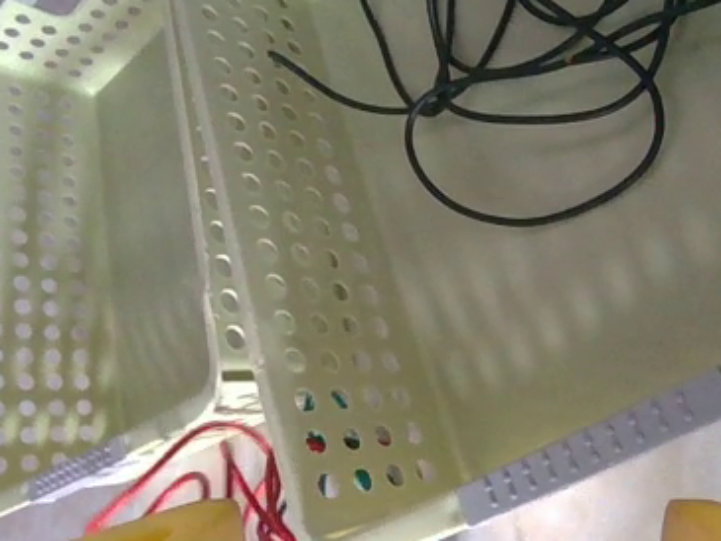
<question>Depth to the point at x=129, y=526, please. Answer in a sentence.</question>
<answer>The distance between the lens and the point at x=129, y=526 is 8.6 cm.</answer>
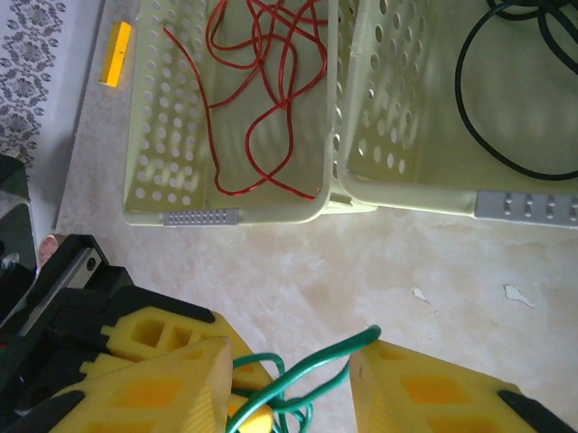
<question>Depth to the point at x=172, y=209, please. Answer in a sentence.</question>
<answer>The distance between the lens and the point at x=172, y=209 is 33.6 cm.</answer>
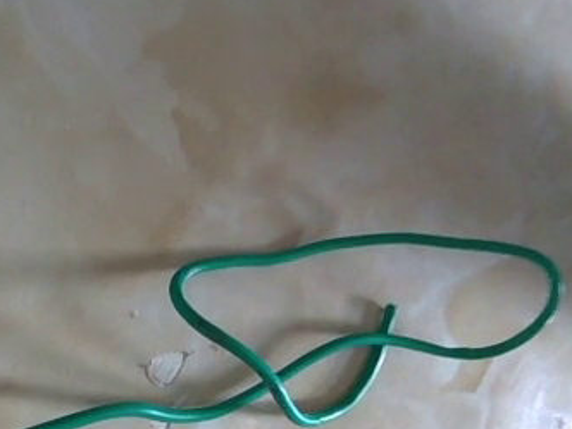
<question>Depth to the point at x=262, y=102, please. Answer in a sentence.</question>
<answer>The distance between the lens and the point at x=262, y=102 is 17.8 cm.</answer>
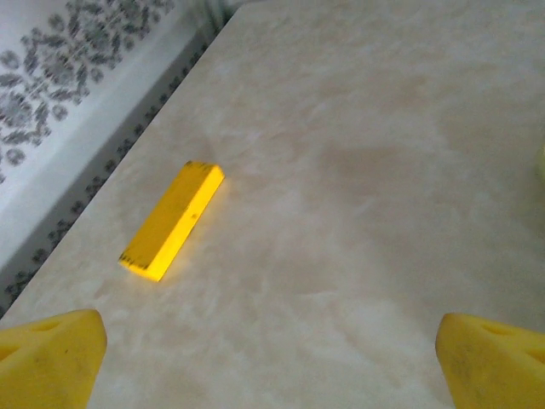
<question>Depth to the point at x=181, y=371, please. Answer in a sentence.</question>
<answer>The distance between the lens and the point at x=181, y=371 is 17.8 cm.</answer>
